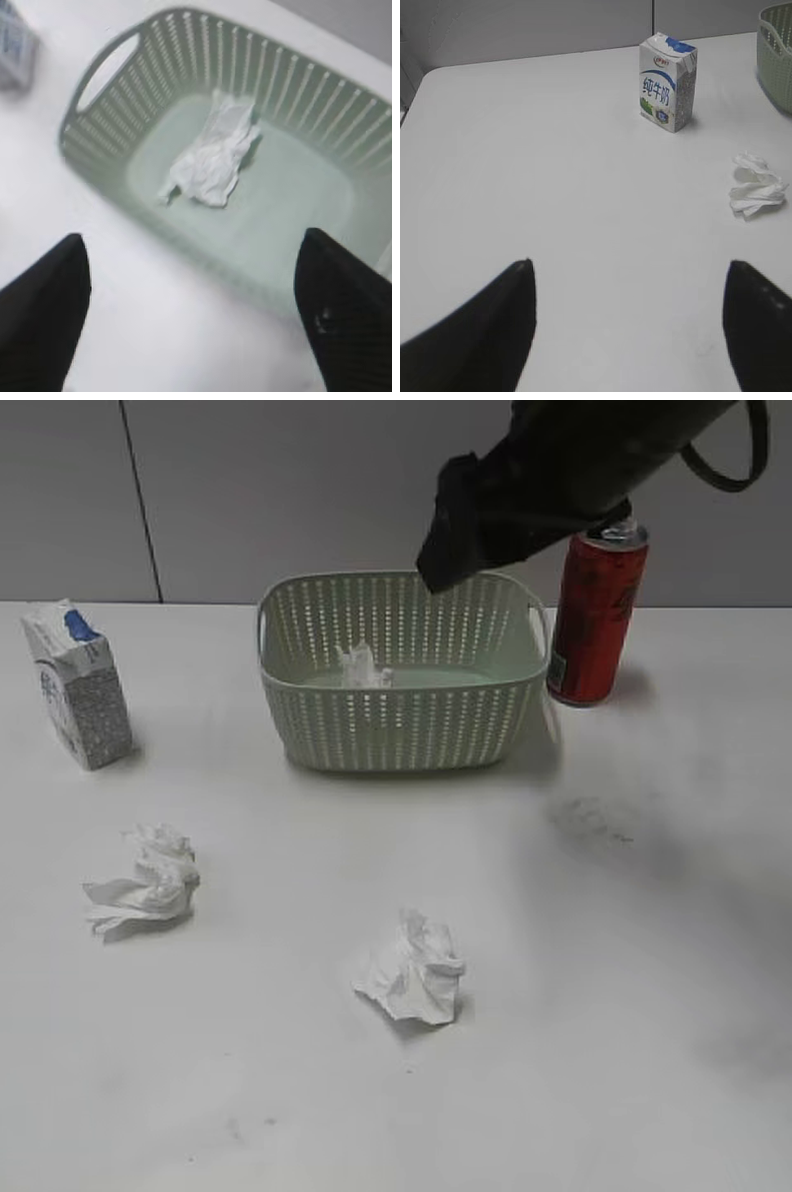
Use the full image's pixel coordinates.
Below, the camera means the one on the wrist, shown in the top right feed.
Distance from the claw tips to the upright blue-and-white milk carton near (667, 82) is estimated at 38 cm.
